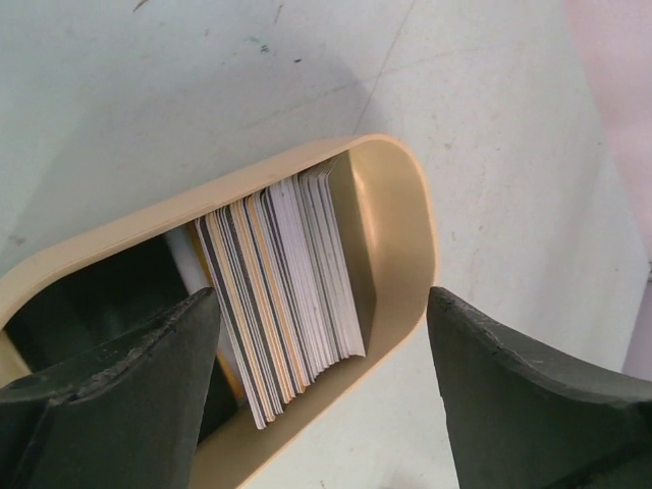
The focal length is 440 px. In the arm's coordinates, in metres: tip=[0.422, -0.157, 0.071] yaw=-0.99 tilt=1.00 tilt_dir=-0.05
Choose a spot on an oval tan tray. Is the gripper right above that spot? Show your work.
Oval tan tray: pixel (377, 182)
Where the gripper would land: (277, 285)
Gap right in the image ≈ 0.072 m
Gap up in the image ≈ 0.040 m
Image right, in the arm's axes = (cos(yaw), sin(yaw)) = (cos(-0.99), sin(-0.99)) = (0.549, -0.836)
Image up, in the arm's axes = (-sin(yaw), cos(yaw)) = (0.836, 0.549)
Move = gap right * image right + gap up * image up = 0.072 * (0.549, -0.836) + 0.040 * (0.836, 0.549) = (0.073, -0.038) m
New position = tip + move = (0.422, -0.157) + (0.073, -0.038) = (0.495, -0.195) m
Distance to move = sqrt(0.073^2 + (-0.038)^2) = 0.082 m
Lined up (within 0.02 m)? 0.082 >= 0.02, so no
